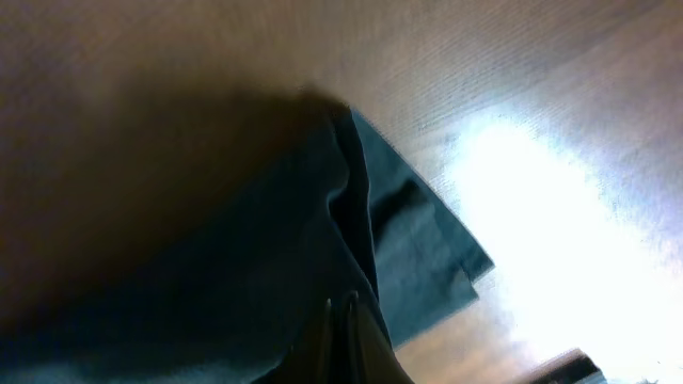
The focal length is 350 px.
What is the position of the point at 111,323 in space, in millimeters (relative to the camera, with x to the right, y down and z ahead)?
(-188, 110, 285)

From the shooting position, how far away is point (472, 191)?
281 millimetres

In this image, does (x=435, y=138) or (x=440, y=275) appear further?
(x=440, y=275)

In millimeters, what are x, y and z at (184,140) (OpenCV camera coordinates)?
(-106, -35, 236)

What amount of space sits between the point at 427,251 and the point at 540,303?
144 mm

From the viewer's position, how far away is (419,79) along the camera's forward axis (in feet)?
0.789

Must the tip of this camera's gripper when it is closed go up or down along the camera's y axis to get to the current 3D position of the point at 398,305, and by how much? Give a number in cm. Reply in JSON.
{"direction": "down", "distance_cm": 6.9}

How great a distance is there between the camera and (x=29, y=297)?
0.872 feet

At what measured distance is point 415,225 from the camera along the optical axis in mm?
281

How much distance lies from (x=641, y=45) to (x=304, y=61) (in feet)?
0.812

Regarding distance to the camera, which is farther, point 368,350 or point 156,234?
point 156,234

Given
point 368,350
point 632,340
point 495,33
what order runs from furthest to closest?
point 632,340, point 495,33, point 368,350

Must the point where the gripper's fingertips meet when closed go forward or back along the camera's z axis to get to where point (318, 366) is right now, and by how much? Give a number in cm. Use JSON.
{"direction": "back", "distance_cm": 3.5}

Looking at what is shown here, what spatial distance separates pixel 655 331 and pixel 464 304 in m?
0.241

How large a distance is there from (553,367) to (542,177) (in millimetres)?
239

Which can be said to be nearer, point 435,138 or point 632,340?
point 435,138

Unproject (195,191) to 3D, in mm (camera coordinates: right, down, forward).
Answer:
(-103, 1, 251)

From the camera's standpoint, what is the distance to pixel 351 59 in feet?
0.753

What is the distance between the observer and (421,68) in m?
0.238

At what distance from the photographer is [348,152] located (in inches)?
9.79

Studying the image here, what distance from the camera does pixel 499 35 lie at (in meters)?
0.236

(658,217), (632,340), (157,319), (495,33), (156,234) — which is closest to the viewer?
(495,33)

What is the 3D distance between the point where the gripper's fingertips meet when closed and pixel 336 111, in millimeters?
173

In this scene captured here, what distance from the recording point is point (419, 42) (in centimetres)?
23.1

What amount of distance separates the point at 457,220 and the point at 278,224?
0.148 metres

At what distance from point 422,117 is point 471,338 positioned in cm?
23.4

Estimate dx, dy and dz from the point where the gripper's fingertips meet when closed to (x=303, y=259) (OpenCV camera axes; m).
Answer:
(-0.027, 0.019, 0.175)
